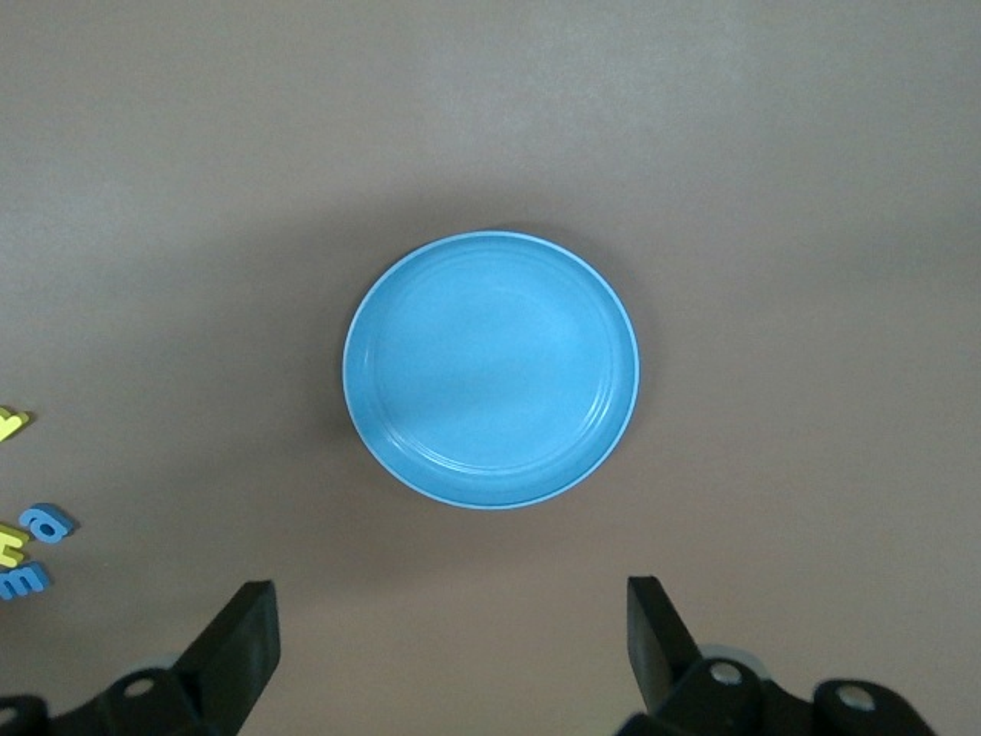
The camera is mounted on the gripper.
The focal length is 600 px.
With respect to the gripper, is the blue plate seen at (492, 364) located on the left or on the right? right
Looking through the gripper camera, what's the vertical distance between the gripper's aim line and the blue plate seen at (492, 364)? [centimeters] up: 3.5
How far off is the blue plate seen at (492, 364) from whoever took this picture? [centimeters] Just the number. 41.2
